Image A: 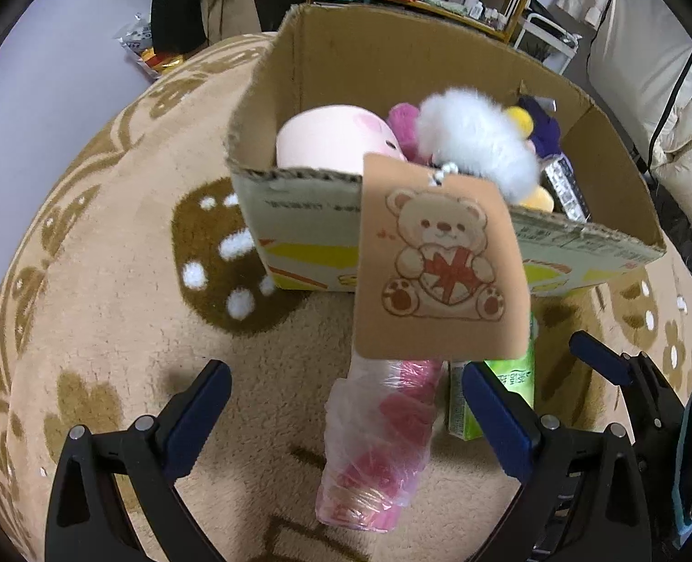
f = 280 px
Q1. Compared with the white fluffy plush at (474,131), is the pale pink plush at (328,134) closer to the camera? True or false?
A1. false

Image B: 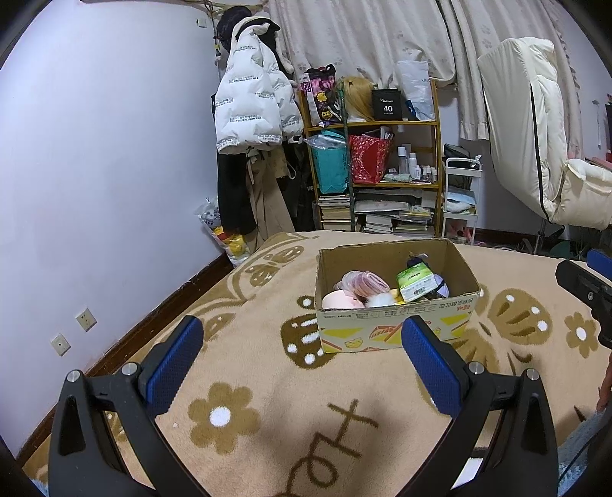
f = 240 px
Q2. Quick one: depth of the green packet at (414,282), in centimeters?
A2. 29.3 cm

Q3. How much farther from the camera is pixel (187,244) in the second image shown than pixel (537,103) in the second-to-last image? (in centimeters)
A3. 106.0 cm

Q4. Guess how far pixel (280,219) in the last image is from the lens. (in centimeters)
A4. 130.1 cm

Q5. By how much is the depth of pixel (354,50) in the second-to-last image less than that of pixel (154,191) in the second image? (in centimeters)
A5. 84.7 cm

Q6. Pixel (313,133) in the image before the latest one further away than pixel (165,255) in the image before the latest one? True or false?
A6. false

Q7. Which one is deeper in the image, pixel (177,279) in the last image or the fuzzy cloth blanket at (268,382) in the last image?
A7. pixel (177,279) in the last image

